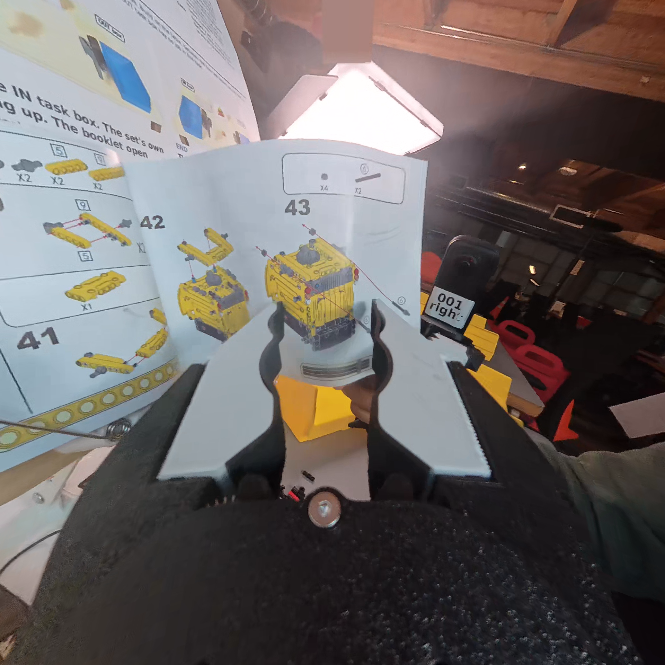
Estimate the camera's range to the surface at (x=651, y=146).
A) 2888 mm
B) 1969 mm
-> A)
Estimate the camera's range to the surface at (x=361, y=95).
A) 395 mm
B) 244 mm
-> A)
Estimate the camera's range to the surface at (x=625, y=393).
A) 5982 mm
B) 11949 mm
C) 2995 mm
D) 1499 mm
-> C)
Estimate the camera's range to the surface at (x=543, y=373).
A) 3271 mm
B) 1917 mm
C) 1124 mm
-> C)
